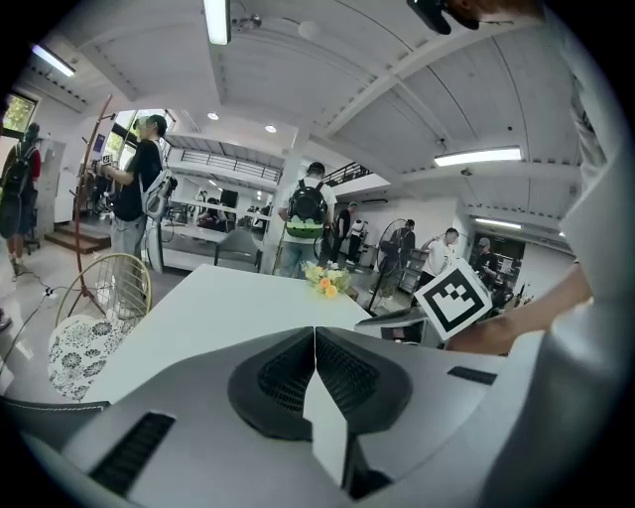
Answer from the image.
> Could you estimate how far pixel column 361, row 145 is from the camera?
2.47 meters
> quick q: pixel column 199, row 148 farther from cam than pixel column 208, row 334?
yes
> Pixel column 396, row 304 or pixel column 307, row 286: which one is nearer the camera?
pixel column 307, row 286
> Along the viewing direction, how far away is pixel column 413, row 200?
3.79 meters
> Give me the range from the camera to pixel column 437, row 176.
2.23 meters
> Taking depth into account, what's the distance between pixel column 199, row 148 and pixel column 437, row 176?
4.11 meters
